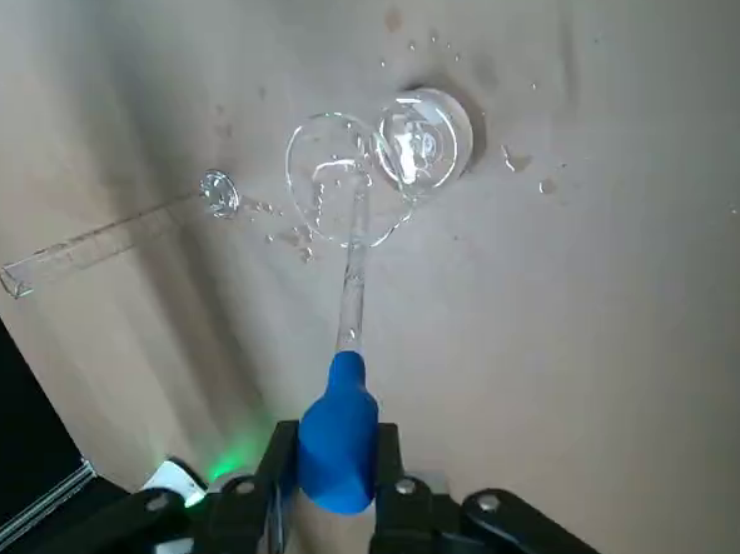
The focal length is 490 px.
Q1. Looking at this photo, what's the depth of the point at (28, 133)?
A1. 76.5cm

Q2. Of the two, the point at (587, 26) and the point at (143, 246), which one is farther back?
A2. the point at (143, 246)

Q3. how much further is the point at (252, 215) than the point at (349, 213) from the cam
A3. 8.3cm

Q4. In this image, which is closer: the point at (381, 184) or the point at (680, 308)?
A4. the point at (680, 308)

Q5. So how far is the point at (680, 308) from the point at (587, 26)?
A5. 20.4cm

